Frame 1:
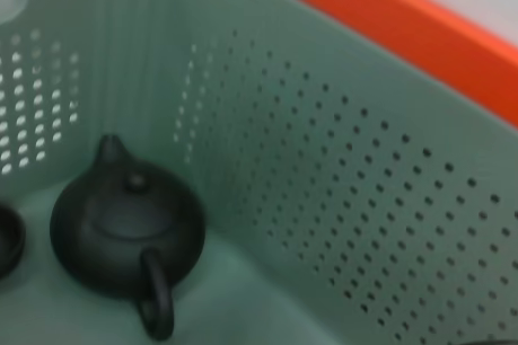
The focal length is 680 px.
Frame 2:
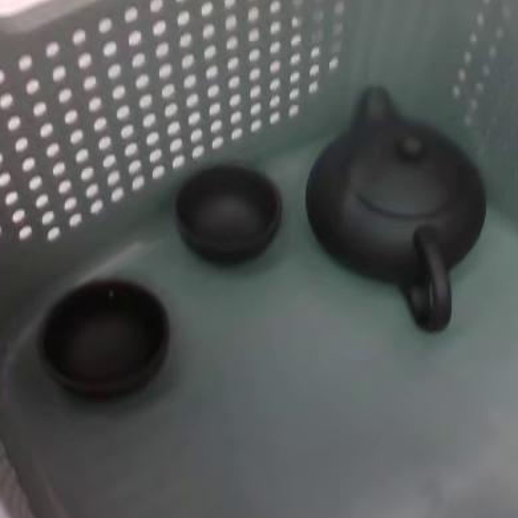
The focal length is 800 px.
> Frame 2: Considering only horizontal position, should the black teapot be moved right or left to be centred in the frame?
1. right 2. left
2.
